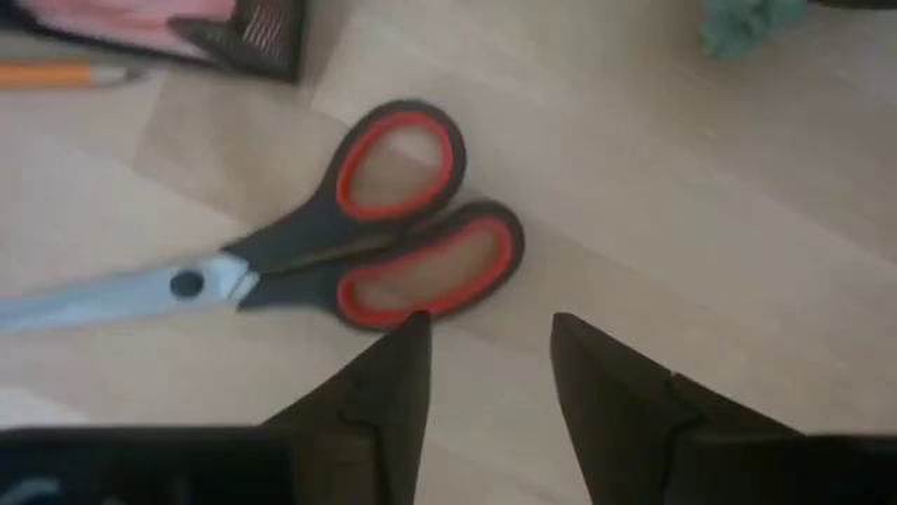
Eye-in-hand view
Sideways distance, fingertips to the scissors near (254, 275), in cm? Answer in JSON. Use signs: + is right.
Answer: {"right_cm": -8.0}
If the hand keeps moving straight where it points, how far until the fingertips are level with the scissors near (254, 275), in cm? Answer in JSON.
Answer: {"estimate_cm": 5.4}
